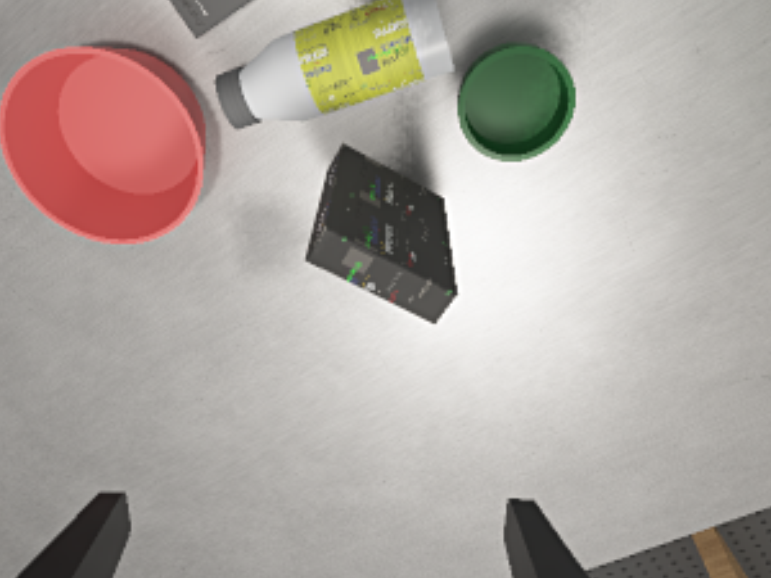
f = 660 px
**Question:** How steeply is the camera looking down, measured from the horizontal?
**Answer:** 58°.

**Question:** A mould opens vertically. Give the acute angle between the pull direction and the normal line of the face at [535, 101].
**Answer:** 0°.

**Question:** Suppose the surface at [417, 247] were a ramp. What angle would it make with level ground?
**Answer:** 90°.

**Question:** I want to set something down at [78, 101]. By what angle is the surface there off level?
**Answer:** 0°.

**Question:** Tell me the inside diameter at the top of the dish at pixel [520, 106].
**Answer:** 54 mm.

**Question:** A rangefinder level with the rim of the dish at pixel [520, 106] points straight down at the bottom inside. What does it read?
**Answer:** 16 mm.

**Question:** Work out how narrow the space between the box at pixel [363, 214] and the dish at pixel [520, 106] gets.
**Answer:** 39 mm.

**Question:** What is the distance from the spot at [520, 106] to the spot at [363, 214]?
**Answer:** 117 mm.

